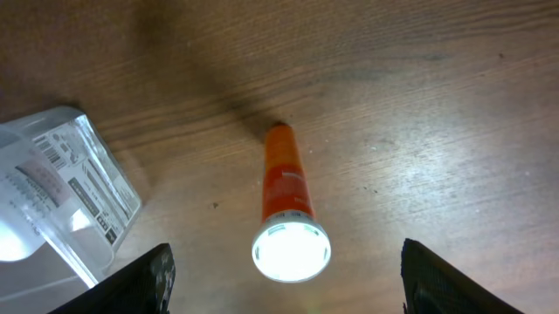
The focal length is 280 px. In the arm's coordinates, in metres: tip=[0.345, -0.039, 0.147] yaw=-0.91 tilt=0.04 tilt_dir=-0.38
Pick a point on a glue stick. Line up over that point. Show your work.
Glue stick: pixel (292, 242)
Where the gripper would land: (275, 218)
Error right in the image ≈ 0.008 m
Error up in the image ≈ -0.011 m
Image right, in the arm's axes = (cos(yaw), sin(yaw)) = (cos(-0.91), sin(-0.91)) = (0.614, -0.790)
Image up, in the arm's axes = (-sin(yaw), cos(yaw)) = (0.790, 0.614)
Move = error right · image right + error up · image up = 0.008 · (0.614, -0.790) + (-0.011) · (0.790, 0.614) = (-0.004, -0.013) m
Target = tip + move = (0.345, -0.039) + (-0.004, -0.013) = (0.341, -0.052) m
Length of the move = √((-0.004)² + (-0.013)²) = 0.014 m
Already lined up (within 0.02 m)? 0.014 < 0.02, so yes
